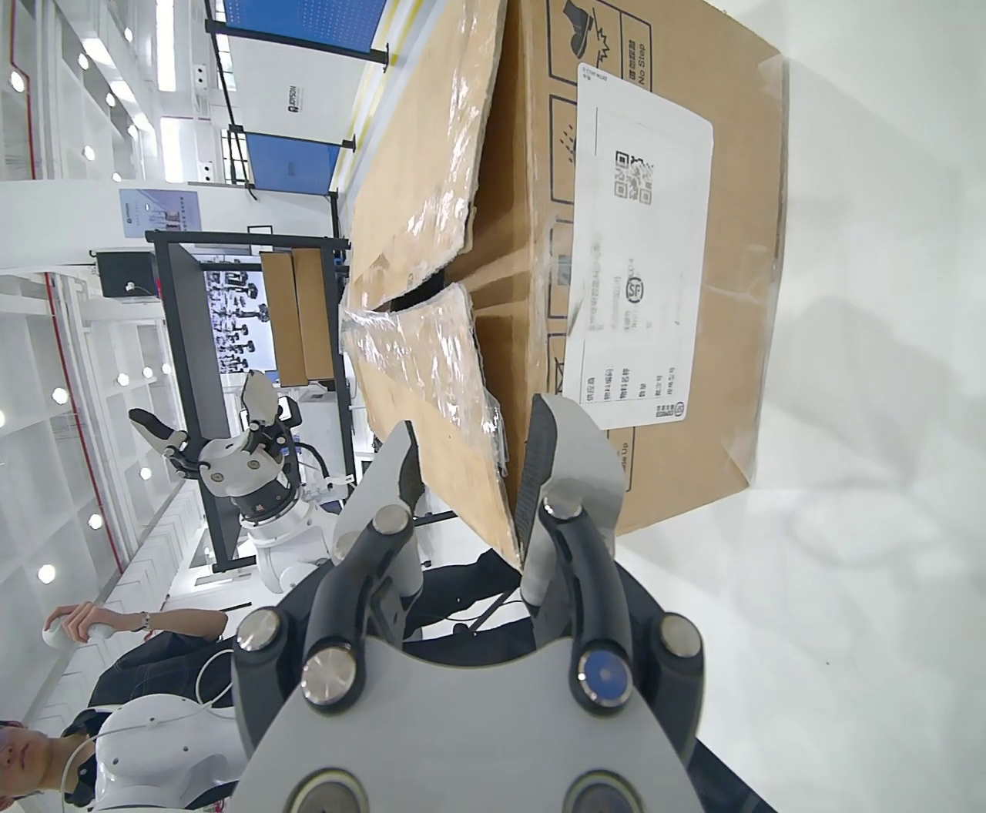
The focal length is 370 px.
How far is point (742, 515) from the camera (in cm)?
23.5
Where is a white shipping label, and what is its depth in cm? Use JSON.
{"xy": [641, 247], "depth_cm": 14.4}
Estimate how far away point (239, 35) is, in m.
1.67
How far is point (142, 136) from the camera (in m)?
3.49
